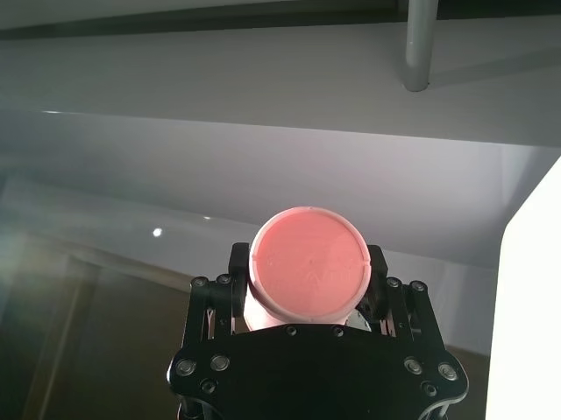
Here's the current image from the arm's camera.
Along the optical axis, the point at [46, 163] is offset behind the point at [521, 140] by 88 centimeters.
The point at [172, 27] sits 114 centimeters from the camera.
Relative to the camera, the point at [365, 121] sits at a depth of 70 centimeters.
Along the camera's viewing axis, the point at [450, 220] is 85 centimeters out.
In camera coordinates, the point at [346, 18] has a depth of 92 centimeters.
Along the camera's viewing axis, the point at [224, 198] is 118 centimeters out.
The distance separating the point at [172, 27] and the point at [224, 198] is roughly 59 centimeters.
